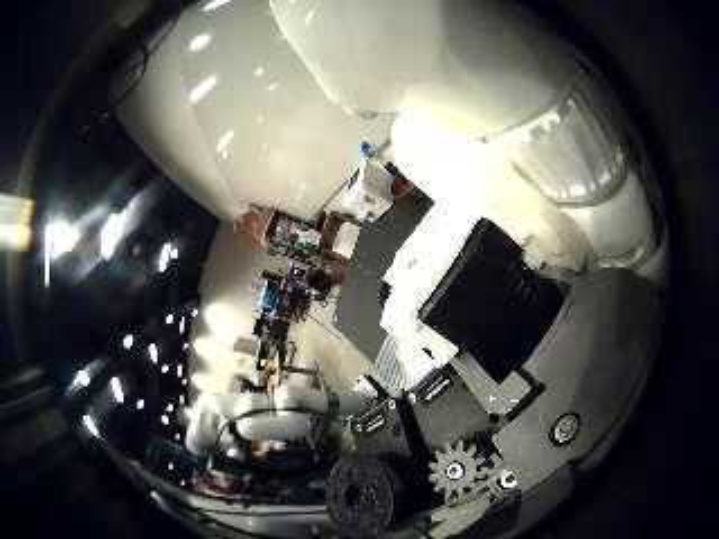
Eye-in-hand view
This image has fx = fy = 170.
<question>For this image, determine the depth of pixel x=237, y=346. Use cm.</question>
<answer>414.6 cm</answer>
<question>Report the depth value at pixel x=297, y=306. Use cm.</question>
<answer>435.5 cm</answer>
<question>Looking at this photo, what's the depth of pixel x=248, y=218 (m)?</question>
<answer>2.129 m</answer>
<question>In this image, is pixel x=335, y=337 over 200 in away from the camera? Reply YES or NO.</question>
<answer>NO</answer>
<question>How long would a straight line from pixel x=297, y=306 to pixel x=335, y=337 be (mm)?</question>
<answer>2305 mm</answer>
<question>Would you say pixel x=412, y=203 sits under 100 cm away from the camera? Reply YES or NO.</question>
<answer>YES</answer>
